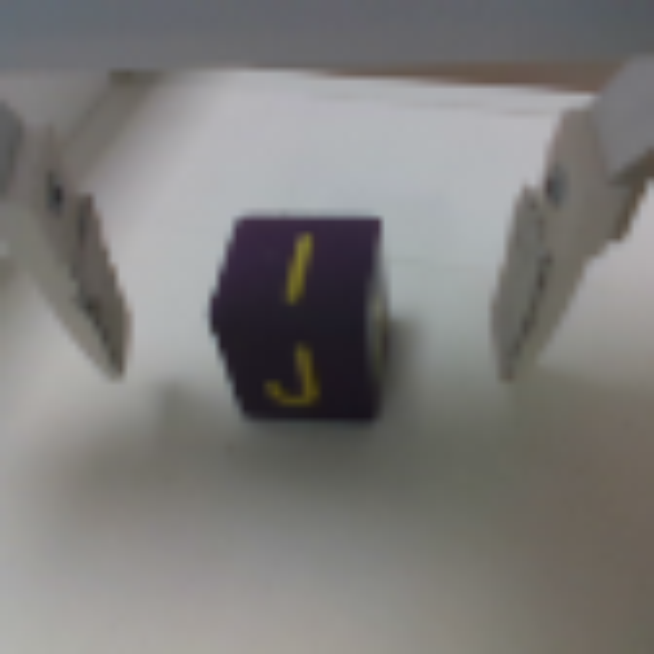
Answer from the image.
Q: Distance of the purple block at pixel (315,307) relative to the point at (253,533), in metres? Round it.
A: around 0.05 metres
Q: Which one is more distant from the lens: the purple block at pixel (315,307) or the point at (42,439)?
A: the point at (42,439)
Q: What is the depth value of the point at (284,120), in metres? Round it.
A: around 0.27 metres
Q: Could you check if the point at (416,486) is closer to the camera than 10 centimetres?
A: nope
